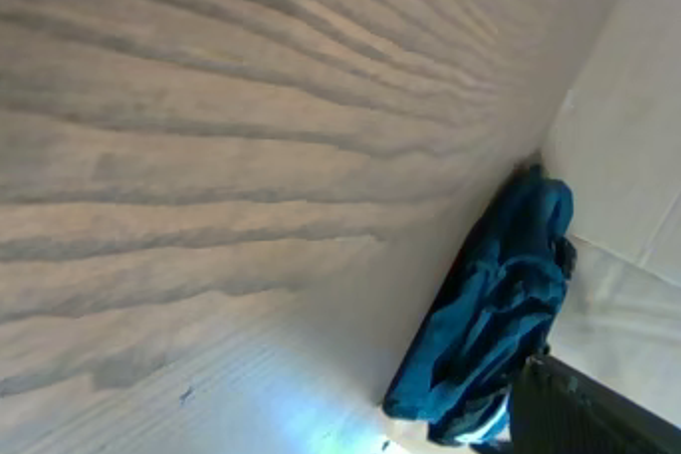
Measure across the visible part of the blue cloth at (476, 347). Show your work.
Real span ≈ 33.2 cm
Endpoints: (429, 437), (564, 183)
Span in pixels = √((564 - 429)² + (437 - 183)²) = 288 px
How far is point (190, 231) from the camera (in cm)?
13.6
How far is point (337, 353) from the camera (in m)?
0.340
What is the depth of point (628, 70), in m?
0.815
